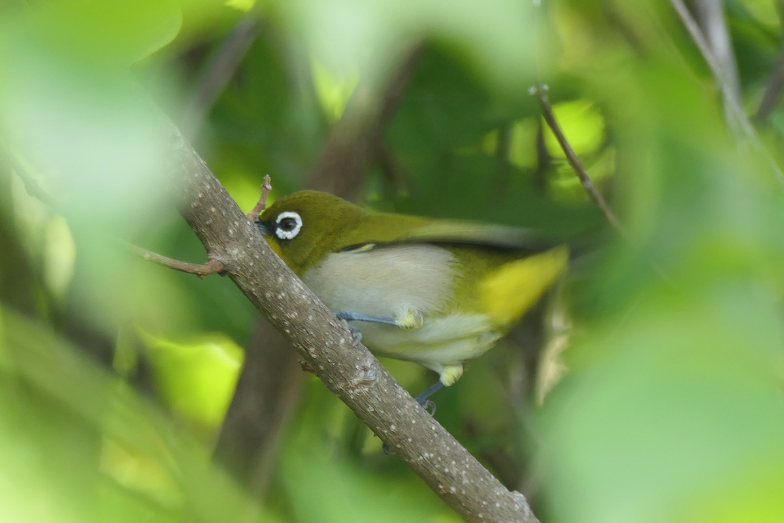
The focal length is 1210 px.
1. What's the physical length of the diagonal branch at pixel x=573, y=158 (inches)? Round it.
About 2 inches.
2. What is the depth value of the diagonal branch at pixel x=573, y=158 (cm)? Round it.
About 41 centimeters.
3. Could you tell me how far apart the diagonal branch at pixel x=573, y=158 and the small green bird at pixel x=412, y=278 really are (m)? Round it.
About 0.07 meters.
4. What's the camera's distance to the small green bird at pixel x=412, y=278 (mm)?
About 437 millimeters.
